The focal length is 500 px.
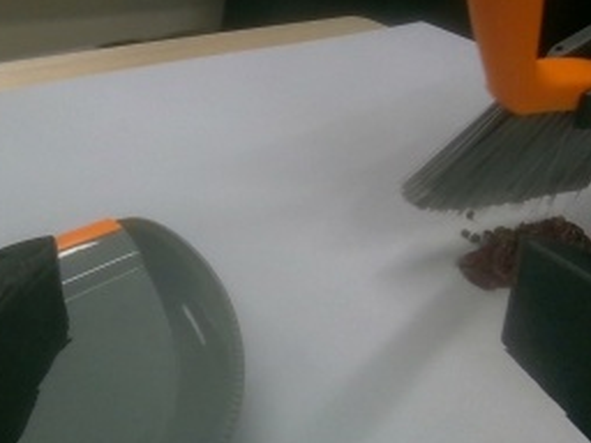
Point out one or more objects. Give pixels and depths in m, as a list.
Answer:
- pan (139,331): 0.199 m

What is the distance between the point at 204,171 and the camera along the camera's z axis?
0.305m

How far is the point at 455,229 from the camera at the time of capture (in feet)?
1.007

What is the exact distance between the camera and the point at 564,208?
0.352 metres

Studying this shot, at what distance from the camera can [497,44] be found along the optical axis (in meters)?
0.194

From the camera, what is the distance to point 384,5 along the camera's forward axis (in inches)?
47.69

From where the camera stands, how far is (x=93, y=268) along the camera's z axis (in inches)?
8.47

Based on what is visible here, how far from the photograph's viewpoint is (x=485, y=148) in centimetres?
24.9

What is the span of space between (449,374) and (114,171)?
20.7 centimetres

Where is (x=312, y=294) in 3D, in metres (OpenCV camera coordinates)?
(0.007, 0.034, 0.239)

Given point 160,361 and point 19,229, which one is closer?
point 160,361

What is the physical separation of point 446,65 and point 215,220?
0.387 metres

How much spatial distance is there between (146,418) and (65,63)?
0.384 meters

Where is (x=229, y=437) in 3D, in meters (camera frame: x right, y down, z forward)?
(-0.022, 0.072, 0.165)

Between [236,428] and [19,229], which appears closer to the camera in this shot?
[236,428]

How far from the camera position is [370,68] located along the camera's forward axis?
0.507m

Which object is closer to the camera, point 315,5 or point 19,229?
point 19,229

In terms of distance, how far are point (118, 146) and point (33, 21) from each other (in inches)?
50.90
